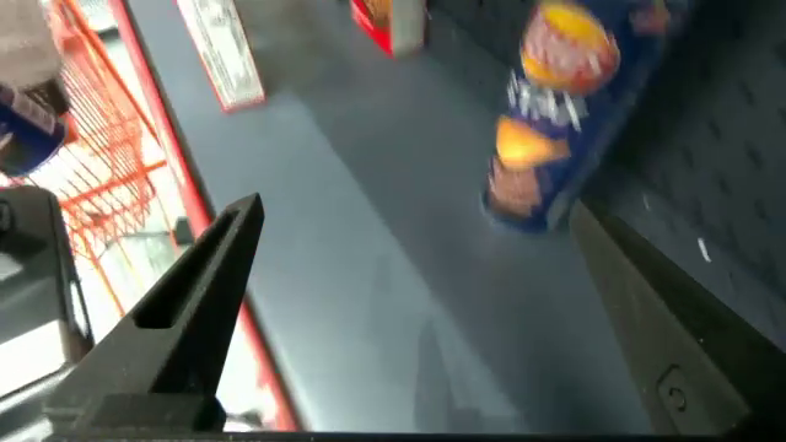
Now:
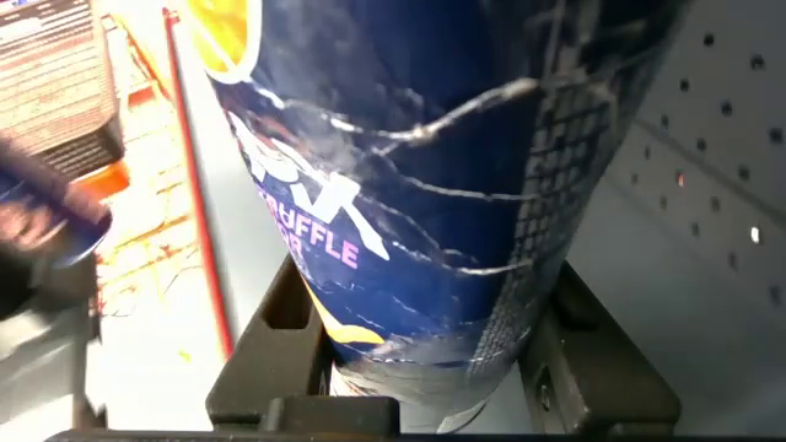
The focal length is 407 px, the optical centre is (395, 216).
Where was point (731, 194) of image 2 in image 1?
hidden
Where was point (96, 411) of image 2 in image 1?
[84, 332]
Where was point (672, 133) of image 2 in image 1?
hidden
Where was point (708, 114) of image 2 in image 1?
hidden
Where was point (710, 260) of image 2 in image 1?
hidden
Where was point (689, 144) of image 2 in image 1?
hidden
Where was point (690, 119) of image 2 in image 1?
hidden
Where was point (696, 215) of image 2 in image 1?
hidden
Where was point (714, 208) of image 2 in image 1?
hidden
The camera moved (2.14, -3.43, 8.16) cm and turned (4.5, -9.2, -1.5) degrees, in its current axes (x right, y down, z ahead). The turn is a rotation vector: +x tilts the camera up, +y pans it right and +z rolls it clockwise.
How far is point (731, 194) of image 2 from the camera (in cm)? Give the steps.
Match in image 1: hidden, so can't triangulate
Estimated depth ≈ 22.0 cm
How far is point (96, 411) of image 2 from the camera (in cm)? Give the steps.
Match in image 1: (84, 332)
Lens distortion: small
With the camera's turn undone = (84, 332) rotated by (-4.5, 9.2, 1.5) degrees = (168, 347)
Disparity in x = 168 - 96 = 72 px
Pixels from centre = 168 - 395 = -227 px
Depth = (focal length * move right - pixels from centre * move ahead) / disparity = (407 * 2.14 - (-227) * 8.16) / 72 = (870.98 - (-1852.32)) / 72 = 2723.3 / 72 = 37.8 cm
